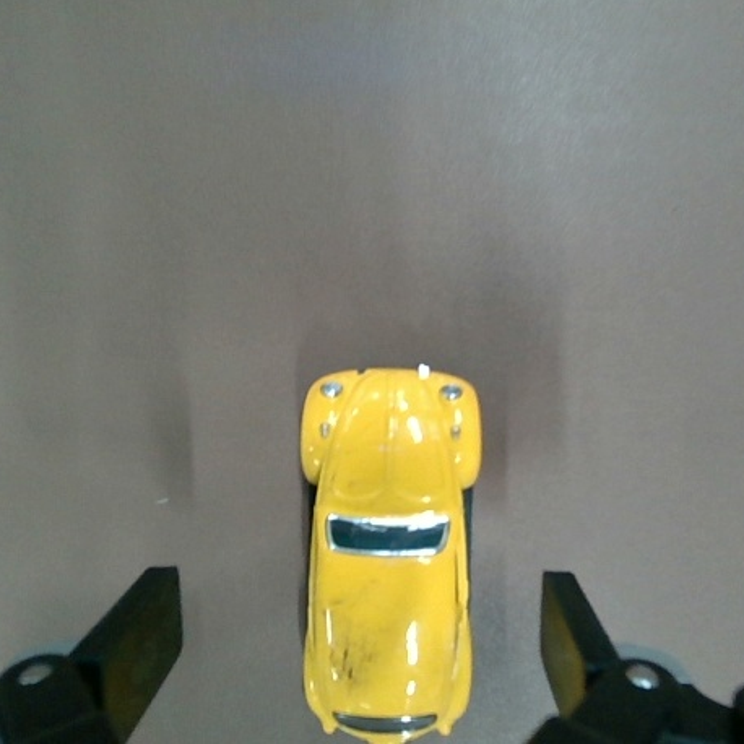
Input: Where does the yellow beetle car at 389,434 sit laterally compared with the fingertips? Answer in a sentence.
Output: The horizontal offset in the image from the tool tip to the yellow beetle car at 389,434 is 6 millimetres right.
Input: In this picture, how far from the camera is the yellow beetle car at 389,434? Answer in a sentence.
Output: The yellow beetle car at 389,434 has a depth from the camera of 152 millimetres.
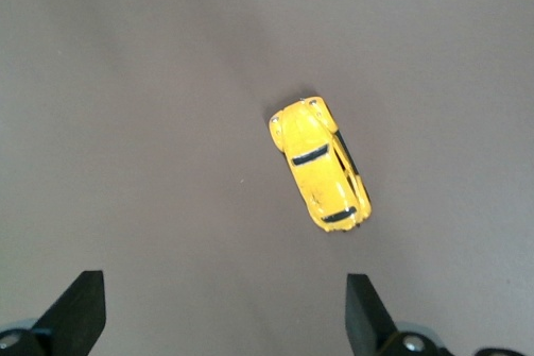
Input: Where does the car at 304,130 sit laterally compared with the fingertips? Answer in a sentence.
Output: The horizontal offset in the image from the tool tip to the car at 304,130 is 46 millimetres right.
Input: In this picture, how far from the camera is the car at 304,130? Answer in a sentence.
Output: The car at 304,130 has a depth from the camera of 290 millimetres.
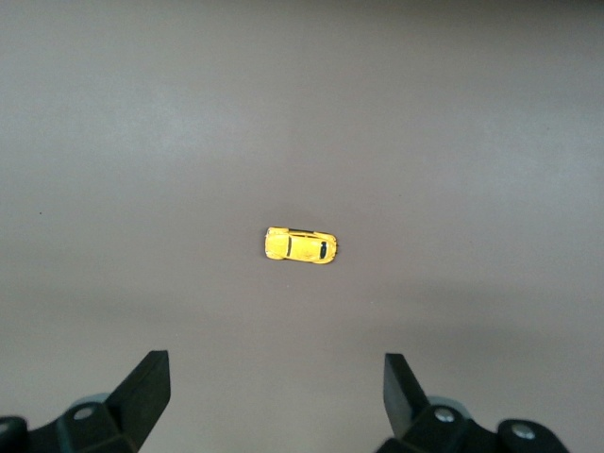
Input: Where does the yellow beetle car at 315,247 sit laterally compared with the fingertips? Answer in a sentence.
Output: The horizontal offset in the image from the tool tip to the yellow beetle car at 315,247 is 30 millimetres right.
Input: In this picture, how far from the camera is the yellow beetle car at 315,247? Answer in a sentence.
Output: The yellow beetle car at 315,247 has a depth from the camera of 525 millimetres.
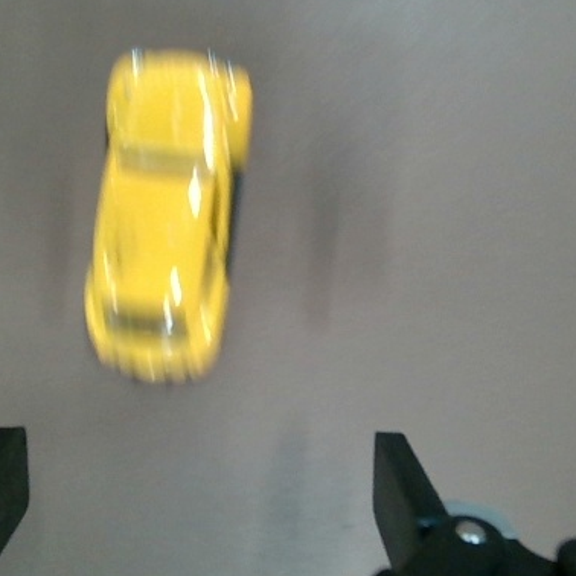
Input: Where does the yellow beetle car at 177,105 sit laterally compared with the fingertips? Answer in a sentence.
Output: The horizontal offset in the image from the tool tip to the yellow beetle car at 177,105 is 8 millimetres left.
Input: In this picture, how far from the camera is the yellow beetle car at 177,105? Answer in a sentence.
Output: The yellow beetle car at 177,105 has a depth from the camera of 164 millimetres.
